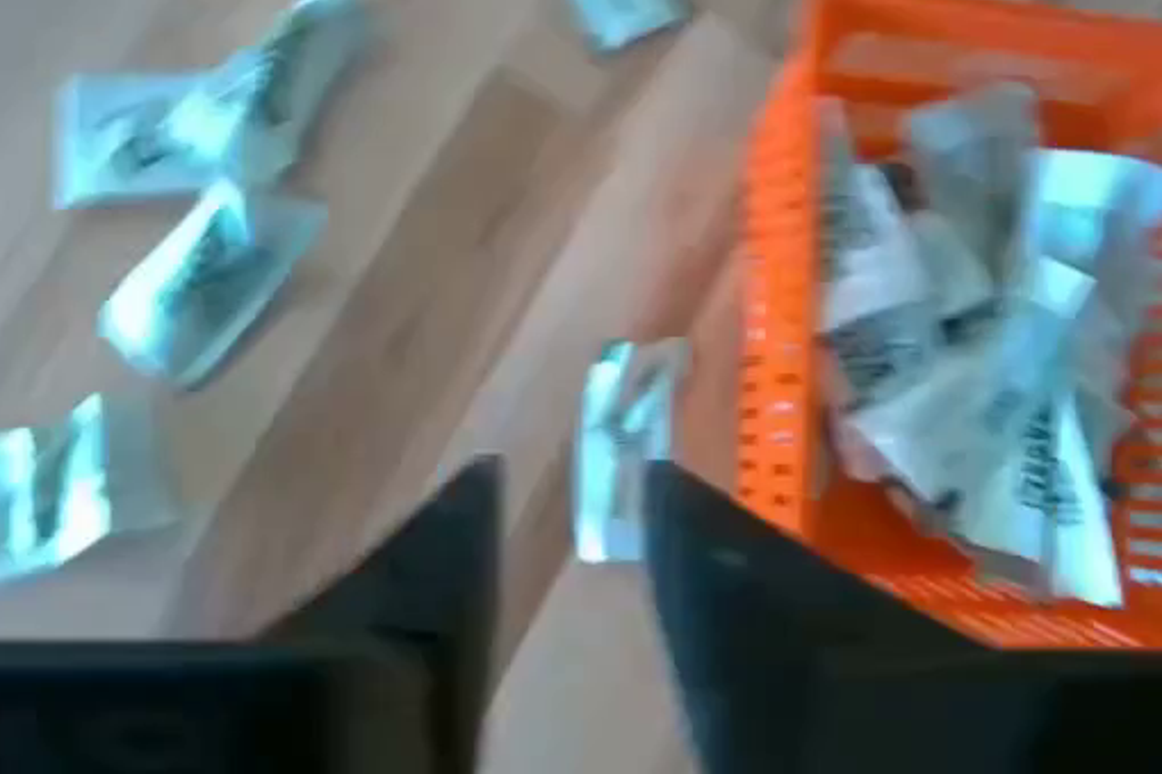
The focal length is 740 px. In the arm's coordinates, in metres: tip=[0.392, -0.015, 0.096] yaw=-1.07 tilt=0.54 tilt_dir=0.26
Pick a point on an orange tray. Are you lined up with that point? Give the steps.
Orange tray: at (1135, 80)
Going straight down, the gripper lands at: (505, 499)
Offset right in the picture: about 0.154 m
Offset up in the picture: about 0.105 m
Picture right, in the arm's axes = (cos(yaw), sin(yaw)) = (cos(-1.07), sin(-1.07)) = (0.480, -0.877)
Picture up, in the arm's axes = (-sin(yaw), cos(yaw)) = (0.877, 0.480)
Move = offset right * picture right + offset up * picture up = 0.154 * (0.480, -0.877) + 0.105 * (0.877, 0.480) = (0.166, -0.085) m
Target = tip + move = (0.392, -0.015) + (0.166, -0.085) = (0.558, -0.100) m
Length of the move = sqrt(0.166^2 + (-0.085)^2) = 0.186 m
Lined up (within 0.02 m)? 0.186 >= 0.02, so no
